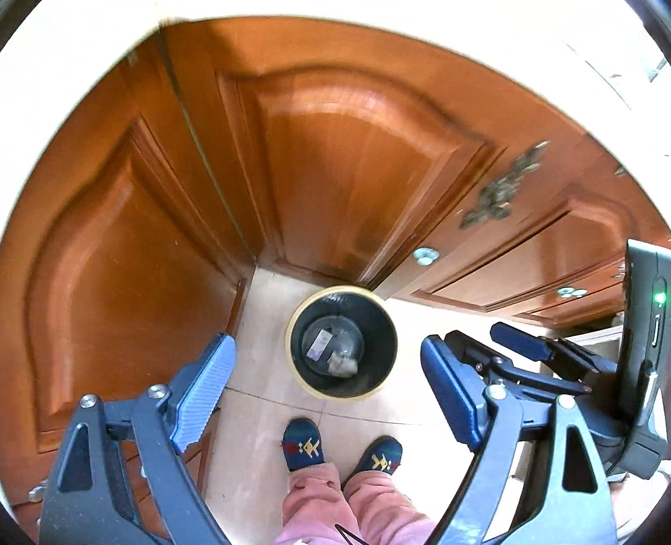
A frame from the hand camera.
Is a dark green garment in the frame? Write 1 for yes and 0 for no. 0
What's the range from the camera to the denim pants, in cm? No denim pants in view, so I can't say.
Can you see a small white slip? Write 1 for yes and 0 for no. 1
Can you see a crumpled white paper wad? Write 1 for yes and 0 for no. 1
What is the distance between the camera and the tiles @ 257,428, in cm? 64.9 cm
